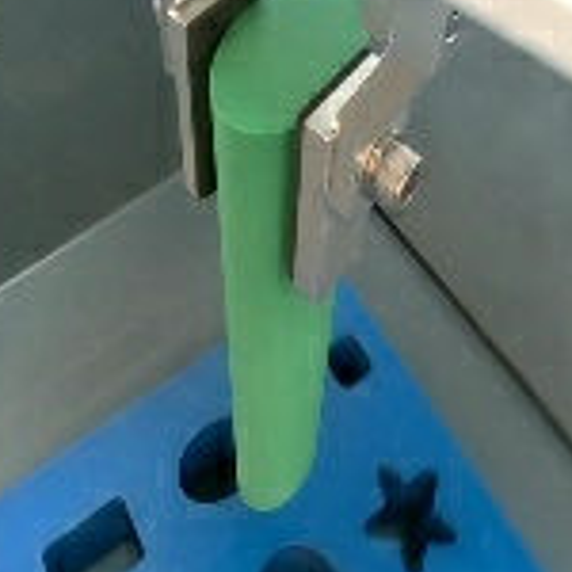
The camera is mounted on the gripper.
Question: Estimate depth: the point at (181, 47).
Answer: About 13.1 centimeters

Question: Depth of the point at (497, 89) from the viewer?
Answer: About 41.3 centimeters

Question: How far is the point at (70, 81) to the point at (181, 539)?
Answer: About 22.9 centimeters

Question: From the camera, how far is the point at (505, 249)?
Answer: About 40.7 centimeters

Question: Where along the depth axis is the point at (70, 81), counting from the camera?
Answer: About 37.4 centimeters

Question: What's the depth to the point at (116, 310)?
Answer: About 39.6 centimeters

